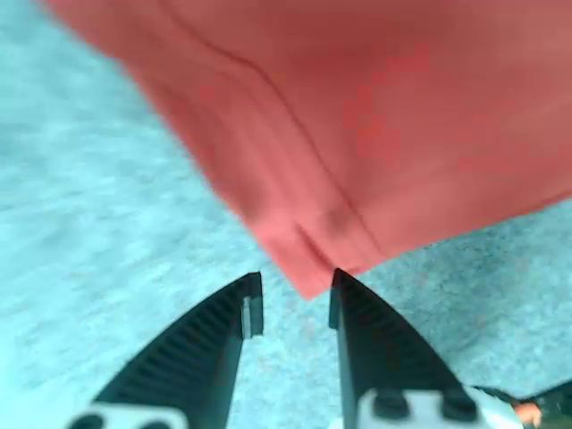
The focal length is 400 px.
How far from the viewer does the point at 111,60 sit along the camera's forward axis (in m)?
0.116

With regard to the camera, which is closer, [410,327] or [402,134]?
[410,327]

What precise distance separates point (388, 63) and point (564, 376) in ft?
0.782

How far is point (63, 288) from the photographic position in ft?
0.534

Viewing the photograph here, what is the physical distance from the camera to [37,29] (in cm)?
10.9

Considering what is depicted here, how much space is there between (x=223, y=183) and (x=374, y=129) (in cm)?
5.6

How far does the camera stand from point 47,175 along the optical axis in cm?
13.4

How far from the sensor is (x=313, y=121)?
5.34 inches

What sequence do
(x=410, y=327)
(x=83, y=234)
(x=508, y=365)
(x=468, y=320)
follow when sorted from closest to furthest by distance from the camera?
(x=410, y=327)
(x=83, y=234)
(x=468, y=320)
(x=508, y=365)

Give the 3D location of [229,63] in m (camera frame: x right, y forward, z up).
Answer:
(-0.017, 0.121, 0.046)

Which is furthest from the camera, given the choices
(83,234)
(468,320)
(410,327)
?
(468,320)

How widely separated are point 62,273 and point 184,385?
10.0 centimetres

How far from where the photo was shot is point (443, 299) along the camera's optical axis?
19.7 centimetres

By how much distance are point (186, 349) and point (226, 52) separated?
0.084 metres

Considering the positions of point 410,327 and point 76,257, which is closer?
point 410,327

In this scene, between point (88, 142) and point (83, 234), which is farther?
point (83, 234)

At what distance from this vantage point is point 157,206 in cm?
14.7

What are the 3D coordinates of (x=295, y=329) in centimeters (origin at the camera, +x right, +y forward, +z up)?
(0.5, 19.3, -5.5)

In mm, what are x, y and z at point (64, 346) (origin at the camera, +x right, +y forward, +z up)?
(-98, 181, -59)

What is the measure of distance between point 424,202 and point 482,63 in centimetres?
5.4

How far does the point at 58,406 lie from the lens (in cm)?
20.4

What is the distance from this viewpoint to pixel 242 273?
0.559ft

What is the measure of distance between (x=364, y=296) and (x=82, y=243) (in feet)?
0.346
